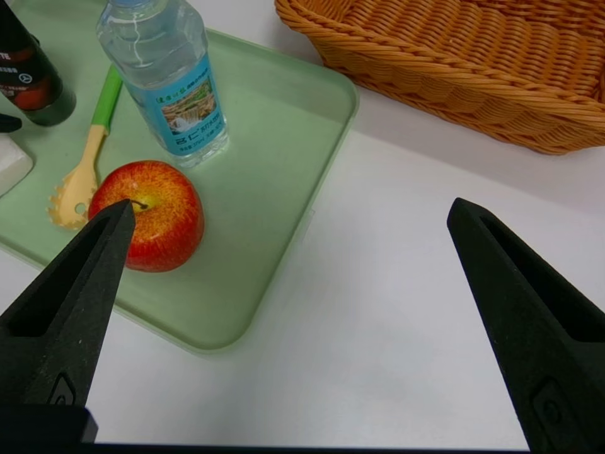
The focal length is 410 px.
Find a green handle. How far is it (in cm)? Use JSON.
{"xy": [109, 93], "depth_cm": 37.6}
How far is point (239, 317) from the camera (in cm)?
30.9
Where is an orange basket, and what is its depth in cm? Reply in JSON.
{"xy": [471, 46], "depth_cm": 36.5}
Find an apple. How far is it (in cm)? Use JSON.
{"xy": [146, 181], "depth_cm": 27.6}
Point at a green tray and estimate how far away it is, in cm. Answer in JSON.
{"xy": [289, 99], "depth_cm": 37.2}
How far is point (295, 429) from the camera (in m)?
0.280
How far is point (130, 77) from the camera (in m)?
0.254
